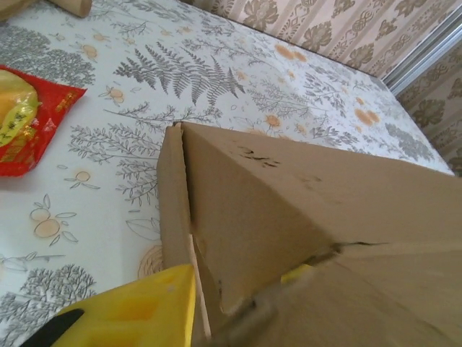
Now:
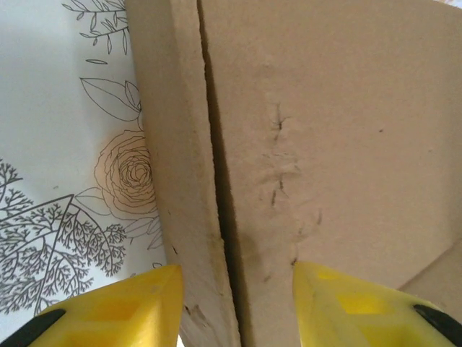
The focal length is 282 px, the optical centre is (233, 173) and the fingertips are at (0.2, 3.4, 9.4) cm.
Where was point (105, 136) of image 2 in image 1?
[143, 251]
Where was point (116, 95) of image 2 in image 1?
[147, 226]
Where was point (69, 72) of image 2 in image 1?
[120, 219]
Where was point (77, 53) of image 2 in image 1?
[123, 209]
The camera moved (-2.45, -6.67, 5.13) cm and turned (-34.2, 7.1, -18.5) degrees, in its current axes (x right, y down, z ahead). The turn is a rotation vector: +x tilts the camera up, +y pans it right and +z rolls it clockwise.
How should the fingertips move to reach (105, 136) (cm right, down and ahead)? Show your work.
In image 1: (143, 251)
Lens distortion: small
Corrected for the turn = (143, 251) rotated by (34.2, -7.1, 18.5) degrees = (103, 36)
Parallax in y = 36 - 136 = -100 px
Pixels from centre = 36 - 173 = -137 px
Depth = (focal length × move down - pixels from centre × move ahead) / parallax = (282 × (-6.67) - (-137) × 5.13) / (-100) = (-1880.94 - (-702.81)) / (-100) = -1178.13 / (-100) = 11.8 cm
Right of the camera = (x - centre x) × depth / focal length = (105 - 233) × 11.8 / 282 = -5.4 cm
Down from the camera = (y - centre y) × depth / focal length = (136 - 173) × 11.8 / 282 = -1.5 cm
From the fingertips = (right, down, depth) - fingertips = (-5.4, -1.5, 11.8) - (0.2, 3.4, 9.4) = (-5.6, -4.9, 2.4) cm
Would closing now pinch that exact spot? no
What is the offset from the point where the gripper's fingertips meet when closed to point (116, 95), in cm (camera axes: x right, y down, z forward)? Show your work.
In image 1: (147, 226)
Lens distortion: small
Corrected for the turn = (147, 226) rotated by (34.2, -7.1, 18.5) degrees = (111, 8)
Parallax in y = 8 - 95 = -87 px
Pixels from centre = 8 - 173 = -165 px
Depth = (focal length × move down - pixels from centre × move ahead) / parallax = (282 × (-6.67) - (-165) × 5.13) / (-87) = (-1880.94 - (-846.45)) / (-87) = -1034.49 / (-87) = 11.9 cm
Right of the camera = (x - centre x) × depth / focal length = (116 - 233) × 11.9 / 282 = -4.9 cm
Down from the camera = (y - centre y) × depth / focal length = (95 - 173) × 11.9 / 282 = -3.3 cm
From the fingertips = (right, down, depth) - fingertips = (-4.9, -3.3, 11.9) - (0.2, 3.4, 9.4) = (-5.1, -6.7, 2.5) cm
Would closing now pinch that exact spot? no
